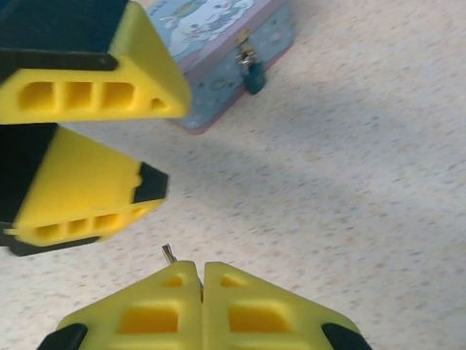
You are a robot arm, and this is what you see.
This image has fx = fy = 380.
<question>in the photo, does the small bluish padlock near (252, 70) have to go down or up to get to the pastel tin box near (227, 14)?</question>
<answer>Up</answer>
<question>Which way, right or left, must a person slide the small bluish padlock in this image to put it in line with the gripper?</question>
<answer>Left</answer>
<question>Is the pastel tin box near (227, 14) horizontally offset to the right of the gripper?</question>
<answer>Yes</answer>
